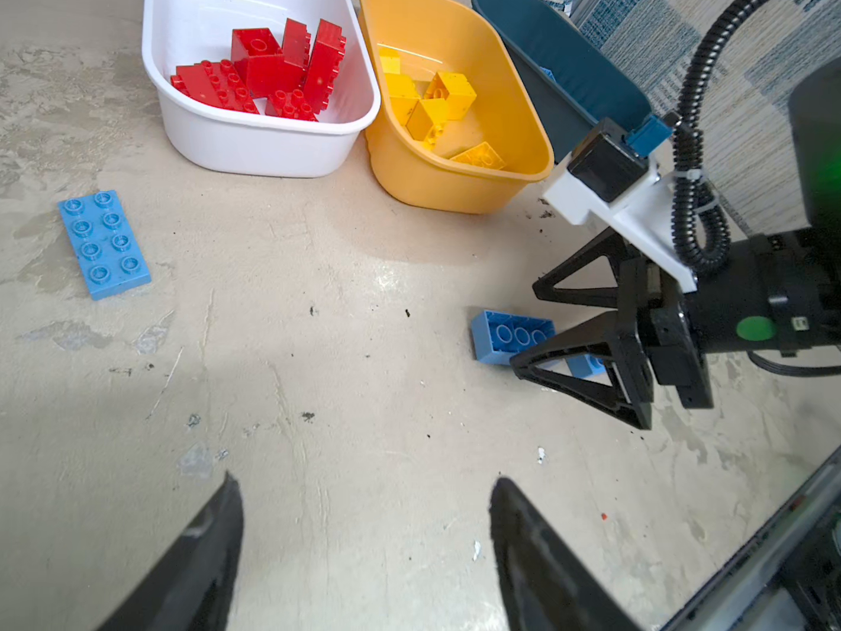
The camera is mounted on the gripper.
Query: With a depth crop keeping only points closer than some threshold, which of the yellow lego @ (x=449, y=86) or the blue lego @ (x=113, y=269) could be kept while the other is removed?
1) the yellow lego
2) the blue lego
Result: 2
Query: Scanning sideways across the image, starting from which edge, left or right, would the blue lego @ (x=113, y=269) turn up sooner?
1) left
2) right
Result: 1
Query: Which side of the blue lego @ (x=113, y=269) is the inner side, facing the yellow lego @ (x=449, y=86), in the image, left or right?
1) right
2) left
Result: 1
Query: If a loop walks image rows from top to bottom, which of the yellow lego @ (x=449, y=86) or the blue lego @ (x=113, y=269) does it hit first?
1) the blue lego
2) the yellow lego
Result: 2
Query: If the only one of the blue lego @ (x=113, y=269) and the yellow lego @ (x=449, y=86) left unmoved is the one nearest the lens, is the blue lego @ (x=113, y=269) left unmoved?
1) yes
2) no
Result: 1
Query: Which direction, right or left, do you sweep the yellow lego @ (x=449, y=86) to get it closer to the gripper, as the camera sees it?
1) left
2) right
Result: 1
